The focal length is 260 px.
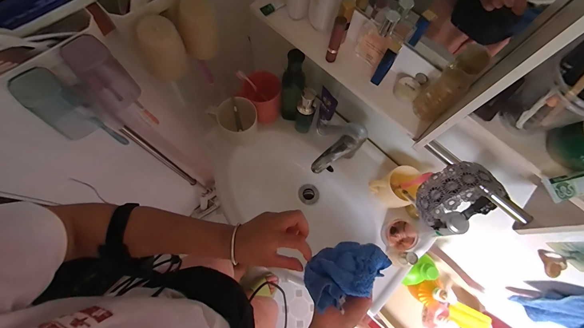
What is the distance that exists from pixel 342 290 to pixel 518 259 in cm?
70.6

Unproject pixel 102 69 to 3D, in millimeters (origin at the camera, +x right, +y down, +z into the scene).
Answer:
(-291, -146, 406)

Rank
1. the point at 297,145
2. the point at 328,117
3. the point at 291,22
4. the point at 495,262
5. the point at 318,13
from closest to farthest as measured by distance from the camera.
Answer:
the point at 318,13
the point at 291,22
the point at 328,117
the point at 297,145
the point at 495,262

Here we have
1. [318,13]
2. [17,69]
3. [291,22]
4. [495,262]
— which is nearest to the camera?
[17,69]

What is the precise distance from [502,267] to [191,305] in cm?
87.3

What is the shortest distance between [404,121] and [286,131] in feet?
1.09

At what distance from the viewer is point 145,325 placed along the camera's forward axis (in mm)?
288

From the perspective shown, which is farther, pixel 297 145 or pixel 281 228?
pixel 297 145

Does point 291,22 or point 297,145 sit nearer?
point 291,22

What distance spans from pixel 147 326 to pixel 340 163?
1.885 ft

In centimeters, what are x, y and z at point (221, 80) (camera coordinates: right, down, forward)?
(-22.7, -26.7, 84.5)

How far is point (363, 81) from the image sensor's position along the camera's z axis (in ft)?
1.54

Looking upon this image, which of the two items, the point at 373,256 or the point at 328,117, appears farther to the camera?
the point at 328,117

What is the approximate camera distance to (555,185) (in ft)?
0.92

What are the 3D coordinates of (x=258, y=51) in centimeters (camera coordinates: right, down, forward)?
(-10.3, -34.7, 81.2)

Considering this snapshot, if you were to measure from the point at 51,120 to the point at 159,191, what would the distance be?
2.439ft

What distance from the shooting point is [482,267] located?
0.84 m

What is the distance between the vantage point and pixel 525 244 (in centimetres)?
76.2

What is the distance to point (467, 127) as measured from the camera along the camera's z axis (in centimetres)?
46.3

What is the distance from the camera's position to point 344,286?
36.8cm

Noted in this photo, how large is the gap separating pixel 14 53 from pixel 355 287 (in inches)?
21.40

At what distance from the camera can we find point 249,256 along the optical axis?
38.7cm

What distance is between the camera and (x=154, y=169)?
101.7 centimetres
